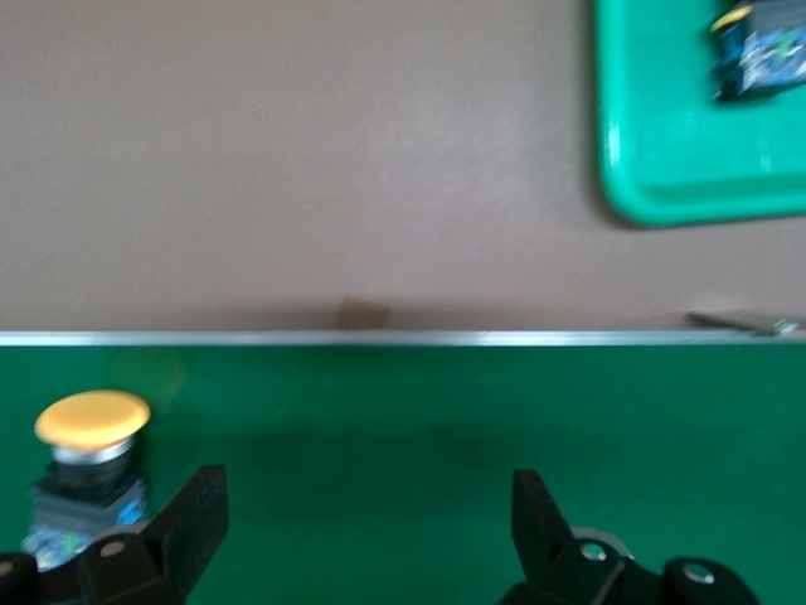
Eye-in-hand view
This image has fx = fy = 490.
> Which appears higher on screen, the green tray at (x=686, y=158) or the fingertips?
the green tray at (x=686, y=158)
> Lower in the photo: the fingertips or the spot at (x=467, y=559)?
the spot at (x=467, y=559)
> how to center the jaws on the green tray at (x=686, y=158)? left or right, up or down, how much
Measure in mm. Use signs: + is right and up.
(166, 127)
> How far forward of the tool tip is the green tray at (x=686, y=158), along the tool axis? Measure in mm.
115
